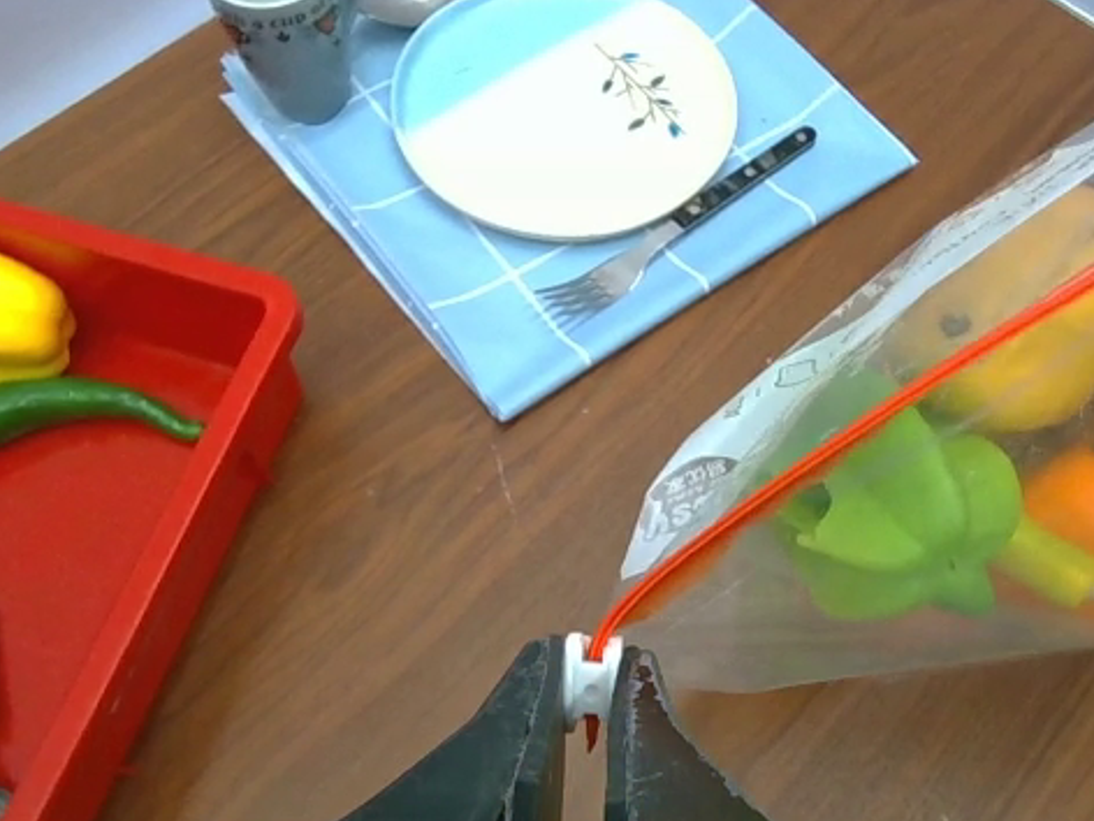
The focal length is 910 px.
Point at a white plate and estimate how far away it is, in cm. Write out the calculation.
Position in the image: (566, 107)
Endpoints: (392, 107), (735, 107)
Size in the image = 735 − 392 = 343 px
Real size ≈ 20.8 cm
Depth = focal length × real size ÷ size in the image = 910 × 20.8 ÷ 343 = 55.2 cm
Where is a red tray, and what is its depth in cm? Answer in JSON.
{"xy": [86, 532], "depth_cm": 43.4}
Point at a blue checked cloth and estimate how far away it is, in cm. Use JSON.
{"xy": [457, 277], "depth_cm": 50.2}
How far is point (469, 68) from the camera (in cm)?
55.4
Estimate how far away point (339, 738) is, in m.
0.411
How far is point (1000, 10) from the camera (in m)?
0.617
